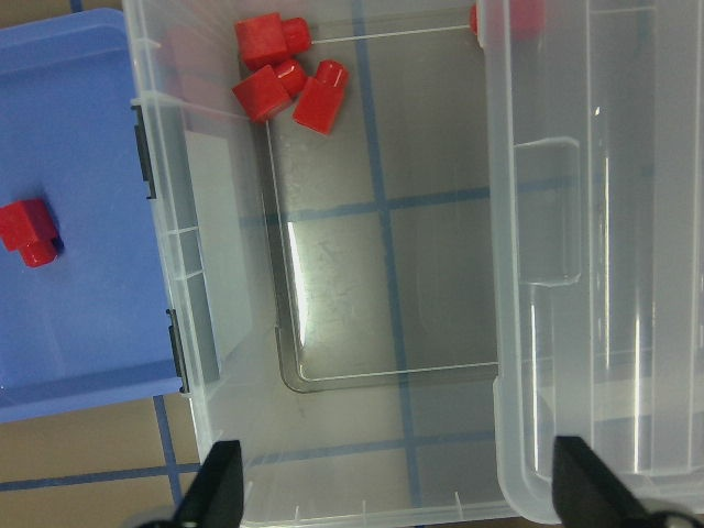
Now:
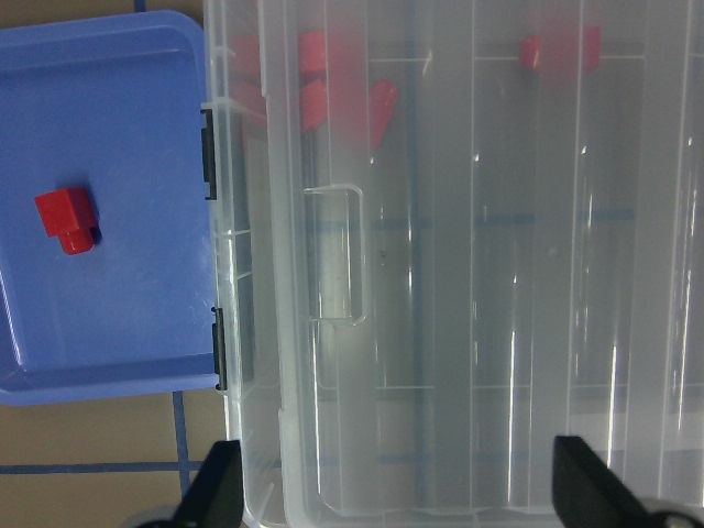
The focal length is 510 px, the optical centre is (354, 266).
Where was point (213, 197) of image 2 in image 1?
[154, 196]
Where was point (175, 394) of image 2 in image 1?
[156, 398]
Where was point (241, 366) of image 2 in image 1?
[201, 367]
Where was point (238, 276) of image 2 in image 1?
[187, 275]
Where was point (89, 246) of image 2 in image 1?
[52, 258]
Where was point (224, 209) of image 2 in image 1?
[166, 207]
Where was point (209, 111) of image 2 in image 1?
[139, 107]
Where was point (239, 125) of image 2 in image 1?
[173, 120]
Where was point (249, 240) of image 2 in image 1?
[197, 237]
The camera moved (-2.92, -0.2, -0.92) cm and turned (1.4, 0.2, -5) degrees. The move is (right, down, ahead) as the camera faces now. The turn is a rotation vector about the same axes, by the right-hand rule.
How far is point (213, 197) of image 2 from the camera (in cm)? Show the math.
Match in image 1: (154, 196)
Lens distortion: small
Without the rotation = (154, 196) rotated by (-1.4, -0.2, 5) degrees = (159, 191)
Shift in x = 159 − 213 = -54 px
Pixels from centre = 159 − 354 = -195 px
Depth = (focal length × move right − pixels from centre × move ahead) / shift = (510 × (-2.92) − (-195) × (-0.92)) / (-54) = (-1489.2 − 179.4) / (-54) = -1668.6 / (-54) = 30.9 cm
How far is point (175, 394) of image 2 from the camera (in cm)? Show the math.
Match in image 1: (156, 398)
Lens distortion: small
Without the rotation = (156, 398) rotated by (-1.4, -0.2, 5) degrees = (141, 394)
Shift in x = 141 − 175 = -34 px
Pixels from centre = 141 − 354 = -213 px
Depth = (focal length × move right − pixels from centre × move ahead) / shift = (510 × (-2.92) − (-213) × (-0.92)) / (-34) = (-1489.2 − 195.96) / (-34) = -1685.16 / (-34) = 49.6 cm
